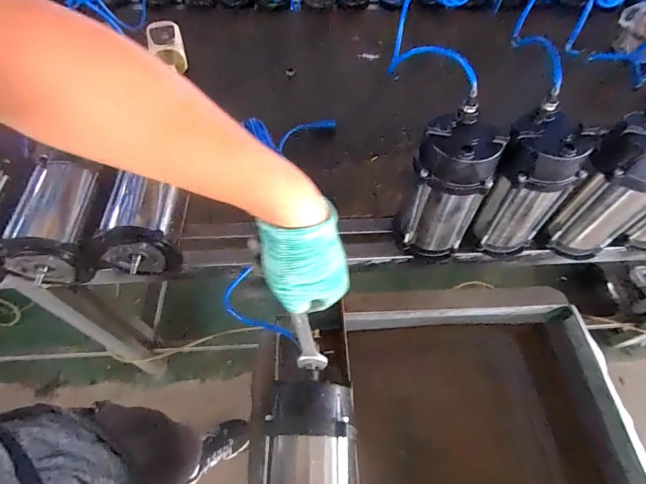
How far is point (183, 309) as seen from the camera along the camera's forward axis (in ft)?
4.47

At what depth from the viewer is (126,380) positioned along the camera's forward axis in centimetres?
124.5

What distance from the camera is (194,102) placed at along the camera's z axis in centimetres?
24.9

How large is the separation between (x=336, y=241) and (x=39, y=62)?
23.1 cm

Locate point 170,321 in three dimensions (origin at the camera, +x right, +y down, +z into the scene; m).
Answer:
(-0.585, 0.306, 1.368)

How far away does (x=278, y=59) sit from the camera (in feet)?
4.61

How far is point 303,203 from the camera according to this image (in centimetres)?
26.9

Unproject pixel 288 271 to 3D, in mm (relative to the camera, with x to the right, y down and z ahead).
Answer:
(-28, 24, 293)

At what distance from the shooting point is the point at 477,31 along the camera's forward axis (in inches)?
49.02

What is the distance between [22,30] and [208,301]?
1234 mm

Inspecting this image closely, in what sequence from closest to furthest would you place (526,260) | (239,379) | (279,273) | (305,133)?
1. (279,273)
2. (526,260)
3. (305,133)
4. (239,379)

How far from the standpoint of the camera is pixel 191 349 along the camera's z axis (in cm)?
119.4

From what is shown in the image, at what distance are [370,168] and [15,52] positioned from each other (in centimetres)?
68.6

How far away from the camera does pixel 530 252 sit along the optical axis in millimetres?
712

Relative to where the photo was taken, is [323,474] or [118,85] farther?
[323,474]

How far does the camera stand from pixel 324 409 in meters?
0.45

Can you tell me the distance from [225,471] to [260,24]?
1.54 meters

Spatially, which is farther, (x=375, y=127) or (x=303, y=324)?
(x=375, y=127)

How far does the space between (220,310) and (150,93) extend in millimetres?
1245

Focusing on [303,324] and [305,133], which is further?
[305,133]

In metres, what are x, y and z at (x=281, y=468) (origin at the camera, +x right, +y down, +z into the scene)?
(-0.049, 0.270, 0.423)

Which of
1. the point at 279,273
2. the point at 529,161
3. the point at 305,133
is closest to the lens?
the point at 279,273

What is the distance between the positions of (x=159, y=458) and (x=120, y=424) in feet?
0.25
